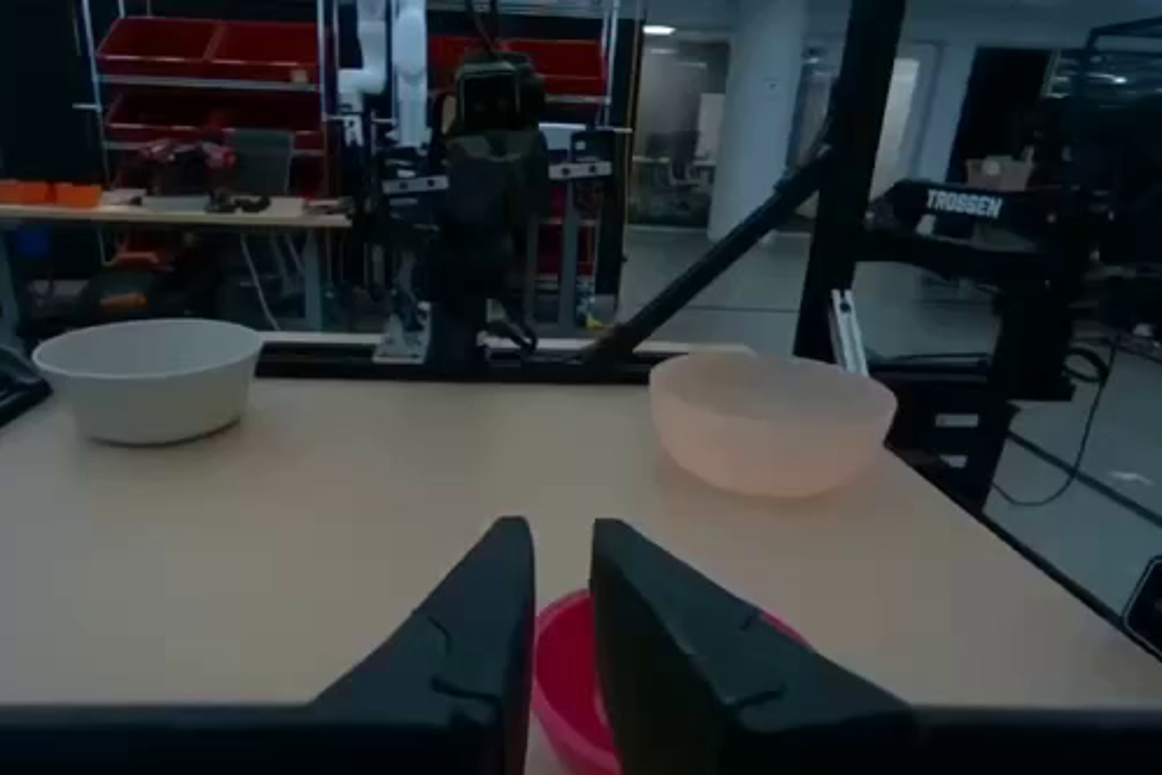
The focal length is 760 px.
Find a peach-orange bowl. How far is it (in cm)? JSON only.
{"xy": [759, 444], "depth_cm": 50.3}
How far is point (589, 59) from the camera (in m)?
3.420
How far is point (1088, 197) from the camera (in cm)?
71.1
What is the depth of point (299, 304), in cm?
311.6
